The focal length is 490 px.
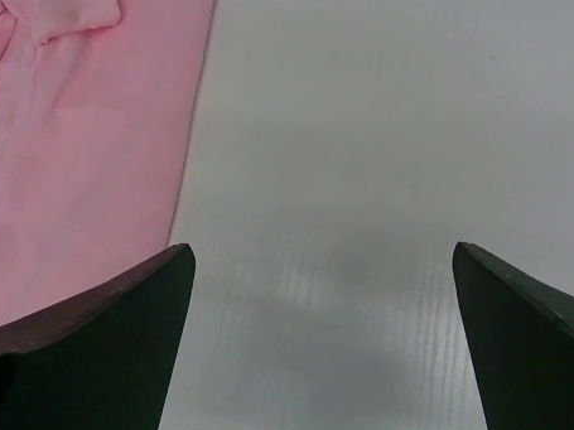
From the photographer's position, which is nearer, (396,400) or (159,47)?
(396,400)

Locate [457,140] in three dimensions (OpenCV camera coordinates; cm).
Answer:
(8.9, -3.9, 25.1)

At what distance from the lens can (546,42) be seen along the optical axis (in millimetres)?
255

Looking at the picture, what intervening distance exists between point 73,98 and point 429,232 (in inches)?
8.06

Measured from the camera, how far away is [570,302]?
0.093 metres

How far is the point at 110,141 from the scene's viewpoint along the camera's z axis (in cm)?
27.1

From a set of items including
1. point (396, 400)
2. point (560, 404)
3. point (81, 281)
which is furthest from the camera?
point (81, 281)

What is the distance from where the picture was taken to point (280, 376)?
9.45 inches

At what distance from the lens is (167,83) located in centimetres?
27.4

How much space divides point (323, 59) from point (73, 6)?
141mm

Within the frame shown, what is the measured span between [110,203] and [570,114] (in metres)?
0.247

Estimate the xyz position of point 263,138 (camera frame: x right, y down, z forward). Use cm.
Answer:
(-1.2, -4.1, 26.4)

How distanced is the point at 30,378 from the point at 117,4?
0.261 meters

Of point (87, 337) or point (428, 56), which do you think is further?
point (428, 56)

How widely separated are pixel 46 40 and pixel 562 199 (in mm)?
285

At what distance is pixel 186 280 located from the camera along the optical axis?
0.146 meters

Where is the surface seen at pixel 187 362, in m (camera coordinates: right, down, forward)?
(-0.048, 0.072, 0.247)

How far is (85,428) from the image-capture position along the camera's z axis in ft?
0.292

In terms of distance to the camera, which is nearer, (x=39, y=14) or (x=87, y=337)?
(x=87, y=337)

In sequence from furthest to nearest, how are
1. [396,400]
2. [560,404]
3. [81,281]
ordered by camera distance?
[81,281]
[396,400]
[560,404]

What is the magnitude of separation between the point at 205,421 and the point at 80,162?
0.149 m

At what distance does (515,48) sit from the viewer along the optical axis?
0.257 meters

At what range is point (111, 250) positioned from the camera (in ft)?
0.853
